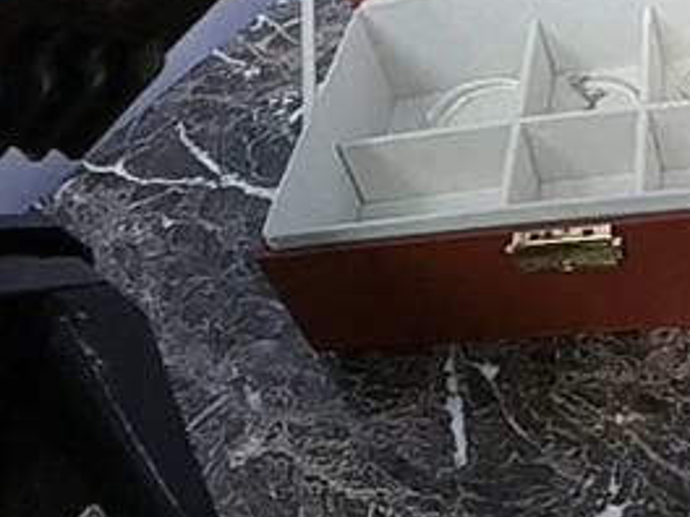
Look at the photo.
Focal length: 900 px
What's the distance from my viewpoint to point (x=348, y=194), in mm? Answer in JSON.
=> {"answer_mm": 409}
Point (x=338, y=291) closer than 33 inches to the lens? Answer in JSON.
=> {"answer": true}
